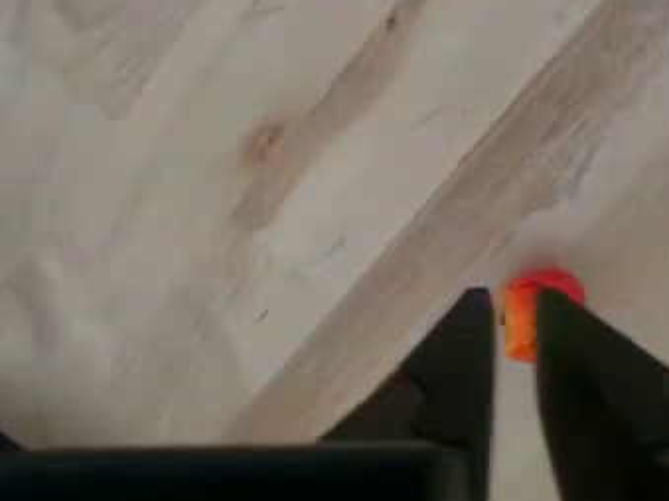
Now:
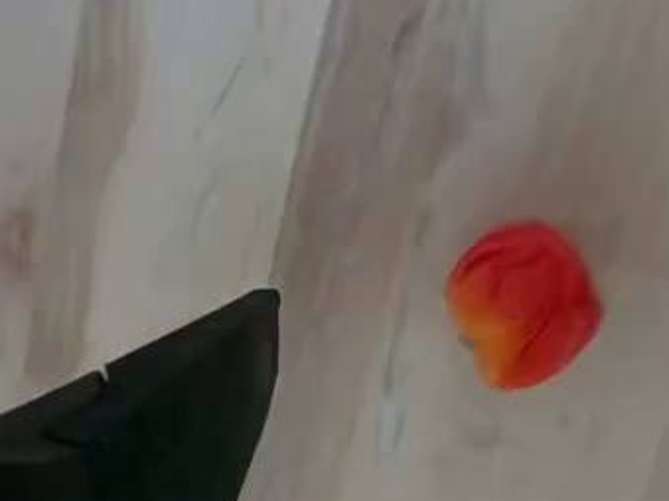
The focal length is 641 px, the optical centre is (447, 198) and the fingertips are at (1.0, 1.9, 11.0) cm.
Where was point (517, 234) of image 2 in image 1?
[554, 278]
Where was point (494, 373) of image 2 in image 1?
[510, 344]
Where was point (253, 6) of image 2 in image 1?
[472, 77]
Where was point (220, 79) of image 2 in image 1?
[432, 107]
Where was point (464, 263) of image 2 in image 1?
[520, 281]
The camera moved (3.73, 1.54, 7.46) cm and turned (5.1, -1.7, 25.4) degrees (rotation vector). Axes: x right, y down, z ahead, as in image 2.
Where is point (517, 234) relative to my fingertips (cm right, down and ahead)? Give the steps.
Same point in image 1: (554, 278)
Lens distortion: small
With the camera's turn undone = (554, 278) rotated by (-5.1, 1.7, -25.4) degrees = (611, 276)
Shift in x = 611 − 517 = 94 px
Pixels from centre = 611 − 447 = 164 px
Depth = (focal length × move right − pixels from centre × move ahead) / shift = (641 × 3.73 − 164 × 7.46) / 94 = (2390.93 − 1223.44) / 94 = 1167.49 / 94 = 12.4 cm
Right of the camera = (x − centre x) × depth / focal length = (517 − 447) × 12.4 / 641 = 1.4 cm
Down from the camera = (y − centre y) × depth / focal length = (234 − 198) × 12.4 / 641 = 0.7 cm
Offset = (right, down, depth) − fingertips = (1.4, 0.7, 12.4) − (1.0, 1.9, 11.0) = (0.4, -1.2, 1.4) cm
Between the fingers? no
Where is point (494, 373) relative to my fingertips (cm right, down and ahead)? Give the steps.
Same point in image 1: (510, 344)
Lens distortion: small
With the camera's turn undone = (510, 344) rotated by (-5.1, 1.7, -25.4) degrees = (601, 357)
Shift in x = 601 − 494 = 107 px
Pixels from centre = 601 − 447 = 154 px
Depth = (focal length × move right − pixels from centre × move ahead) / shift = (641 × 3.73 − 154 × 7.46) / 107 = (2390.93 − 1148.84) / 107 = 1242.09 / 107 = 11.6 cm
Right of the camera = (x − centre x) × depth / focal length = (494 − 447) × 11.6 / 641 = 0.9 cm
Down from the camera = (y − centre y) × depth / focal length = (373 − 198) × 11.6 / 641 = 3.2 cm
Offset = (right, down, depth) − fingertips = (0.9, 3.2, 11.6) − (1.0, 1.9, 11.0) = (-0.1, 1.3, 0.6) cm
Between the fingers? maybe
